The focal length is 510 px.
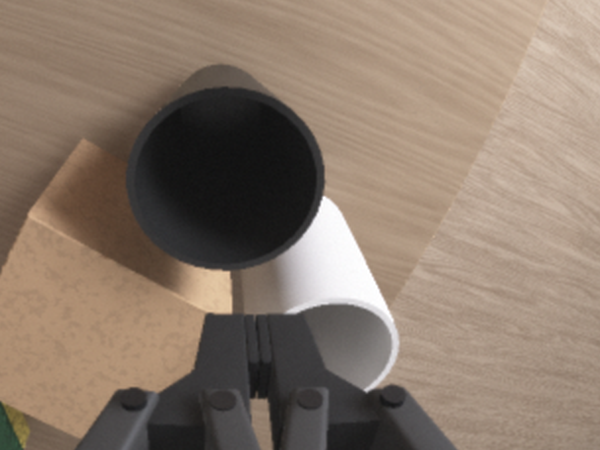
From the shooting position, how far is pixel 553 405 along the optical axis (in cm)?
181.8

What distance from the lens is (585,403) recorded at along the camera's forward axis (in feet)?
6.129

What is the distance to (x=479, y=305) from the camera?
58.17 inches

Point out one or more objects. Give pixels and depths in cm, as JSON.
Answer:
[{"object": "cup", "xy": [225, 173], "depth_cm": 25.0}, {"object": "mug", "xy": [327, 281], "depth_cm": 21.4}, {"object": "box", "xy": [87, 303], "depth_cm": 20.0}]

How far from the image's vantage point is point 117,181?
0.249 m

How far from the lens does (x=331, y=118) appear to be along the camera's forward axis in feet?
0.927

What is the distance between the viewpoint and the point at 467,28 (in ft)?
0.887

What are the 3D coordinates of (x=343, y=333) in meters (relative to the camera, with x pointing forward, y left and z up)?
(0.272, -0.024, -0.058)

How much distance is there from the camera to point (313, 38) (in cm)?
26.0

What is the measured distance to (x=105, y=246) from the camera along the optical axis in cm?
19.7

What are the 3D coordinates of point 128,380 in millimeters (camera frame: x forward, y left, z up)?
(223, 77, -74)
